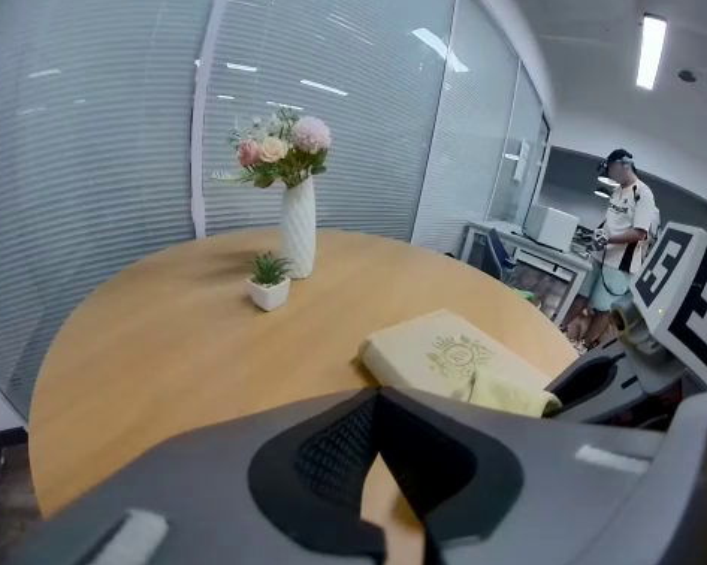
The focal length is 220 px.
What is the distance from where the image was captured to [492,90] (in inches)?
46.03

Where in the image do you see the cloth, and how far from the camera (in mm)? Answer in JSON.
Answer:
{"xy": [511, 390], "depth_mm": 146}

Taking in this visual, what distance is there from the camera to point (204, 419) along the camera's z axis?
18.1cm

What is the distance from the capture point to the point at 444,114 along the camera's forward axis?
40.65 inches

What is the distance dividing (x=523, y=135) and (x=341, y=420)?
9.715 feet

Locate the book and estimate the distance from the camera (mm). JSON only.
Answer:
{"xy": [437, 346], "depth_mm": 249}

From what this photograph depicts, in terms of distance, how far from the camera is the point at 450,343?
0.836ft

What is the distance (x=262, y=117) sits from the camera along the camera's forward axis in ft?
2.022

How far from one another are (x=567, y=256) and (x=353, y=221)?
1.446 metres

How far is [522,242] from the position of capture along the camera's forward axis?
4.420 feet

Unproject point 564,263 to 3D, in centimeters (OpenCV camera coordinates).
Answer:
(140.9, -12.6, 114.0)

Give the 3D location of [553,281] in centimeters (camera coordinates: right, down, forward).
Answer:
(317.8, -0.5, 279.4)

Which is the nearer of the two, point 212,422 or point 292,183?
point 212,422

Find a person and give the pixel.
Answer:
[628,232]

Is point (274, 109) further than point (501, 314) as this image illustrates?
Yes

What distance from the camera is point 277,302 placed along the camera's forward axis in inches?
13.95

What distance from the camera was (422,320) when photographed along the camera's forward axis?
0.968 feet

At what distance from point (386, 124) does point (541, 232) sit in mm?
1256

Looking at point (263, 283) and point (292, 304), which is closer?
point (263, 283)

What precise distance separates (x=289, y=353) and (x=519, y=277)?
362.1 cm
